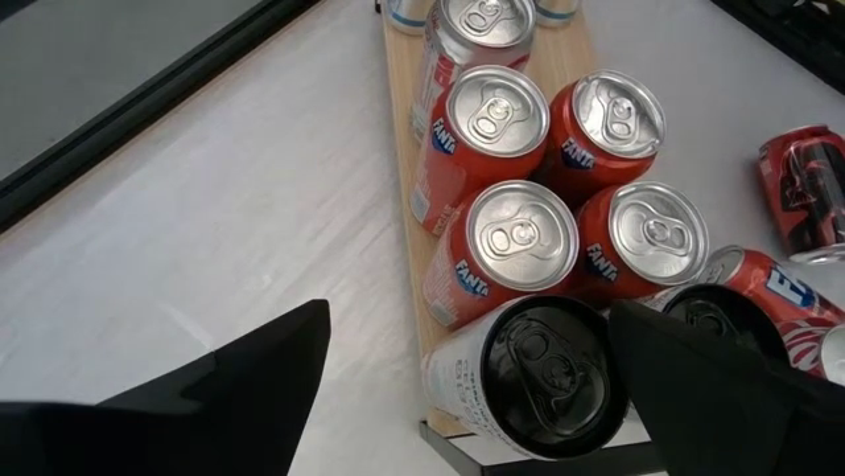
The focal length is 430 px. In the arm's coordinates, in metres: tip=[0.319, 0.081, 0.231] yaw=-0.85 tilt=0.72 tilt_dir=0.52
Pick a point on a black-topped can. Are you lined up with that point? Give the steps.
Black-topped can: at (520, 374)
Where the gripper would land, going straight down: (389, 372)
Offset right in the image ≈ 0.029 m
Offset up in the image ≈ -0.012 m
Image right, in the arm's axes = (cos(yaw), sin(yaw)) = (cos(-0.85), sin(-0.85)) = (0.660, -0.751)
Image up, in the arm's axes = (-sin(yaw), cos(yaw)) = (0.751, 0.660)
Move = offset right * image right + offset up * image up = 0.029 * (0.660, -0.751) + (-0.012) * (0.751, 0.660) = (0.010, -0.030) m
Goal = tip + move = (0.319, 0.081) + (0.010, -0.030) = (0.329, 0.051) m
Distance to move = sqrt(0.010^2 + (-0.030)^2) = 0.032 m
Lined up (within 0.02 m)? 0.032 >= 0.02, so no
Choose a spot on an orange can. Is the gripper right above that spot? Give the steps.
Orange can: at (643, 250)
Where the gripper would land, going straight down: (389, 372)
Offset right in the image ≈ 0.106 m
Offset up in the image ≈ 0.047 m
Image right, in the arm's axes = (cos(yaw), sin(yaw)) = (cos(-0.85), sin(-0.85)) = (0.660, -0.751)
Image up, in the arm's axes = (-sin(yaw), cos(yaw)) = (0.751, 0.660)
Move = offset right * image right + offset up * image up = 0.106 * (0.660, -0.751) + 0.047 * (0.751, 0.660) = (0.105, -0.049) m
Goal = tip + move = (0.319, 0.081) + (0.105, -0.049) = (0.424, 0.032) m
Distance to move = sqrt(0.105^2 + (-0.049)^2) = 0.116 m
Lined up (within 0.02 m)? 0.116 >= 0.02, so no
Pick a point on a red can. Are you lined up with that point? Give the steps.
Red can: at (489, 130)
Where the gripper would land, going straight down: (389, 372)
Offset right in the image ≈ 0.033 m
Offset up in the image ≈ 0.106 m
Image right, in the arm's axes = (cos(yaw), sin(yaw)) = (cos(-0.85), sin(-0.85)) = (0.660, -0.751)
Image up, in the arm's axes = (-sin(yaw), cos(yaw)) = (0.751, 0.660)
Move = offset right * image right + offset up * image up = 0.033 * (0.660, -0.751) + 0.106 * (0.751, 0.660) = (0.101, 0.045) m
Goal = tip + move = (0.319, 0.081) + (0.101, 0.045) = (0.420, 0.126) m
Distance to move = sqrt(0.101^2 + 0.045^2) = 0.111 m
Lined up (within 0.02 m)? 0.111 >= 0.02, so no
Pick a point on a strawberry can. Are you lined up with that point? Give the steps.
Strawberry can: at (506, 253)
Where the gripper would land, going straight down: (389, 372)
Offset right in the image ≈ 0.038 m
Offset up in the image ≈ 0.042 m
Image right, in the arm's axes = (cos(yaw), sin(yaw)) = (cos(-0.85), sin(-0.85)) = (0.660, -0.751)
Image up, in the arm's axes = (-sin(yaw), cos(yaw)) = (0.751, 0.660)
Move = offset right * image right + offset up * image up = 0.038 * (0.660, -0.751) + 0.042 * (0.751, 0.660) = (0.057, -0.001) m
Goal = tip + move = (0.319, 0.081) + (0.057, -0.001) = (0.376, 0.080) m
Distance to move = sqrt(0.057^2 + (-0.001)^2) = 0.057 m
Lined up (within 0.02 m)? 0.057 >= 0.02, so no
